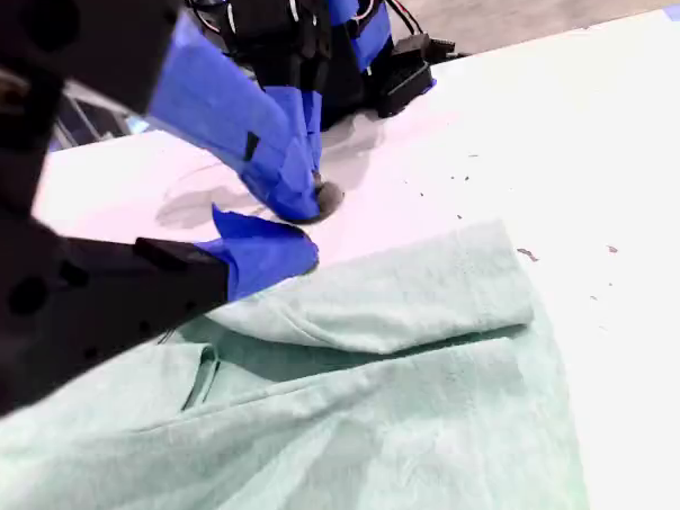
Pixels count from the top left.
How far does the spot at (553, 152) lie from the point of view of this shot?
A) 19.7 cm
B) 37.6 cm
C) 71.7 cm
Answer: A
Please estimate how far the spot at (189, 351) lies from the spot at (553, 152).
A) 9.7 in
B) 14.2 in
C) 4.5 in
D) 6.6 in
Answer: D
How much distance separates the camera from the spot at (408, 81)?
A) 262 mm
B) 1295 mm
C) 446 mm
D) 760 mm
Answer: A
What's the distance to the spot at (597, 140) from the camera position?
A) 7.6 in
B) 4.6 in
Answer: A
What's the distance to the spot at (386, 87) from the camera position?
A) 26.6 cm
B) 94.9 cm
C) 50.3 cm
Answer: A
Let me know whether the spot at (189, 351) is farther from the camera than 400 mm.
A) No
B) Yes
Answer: A
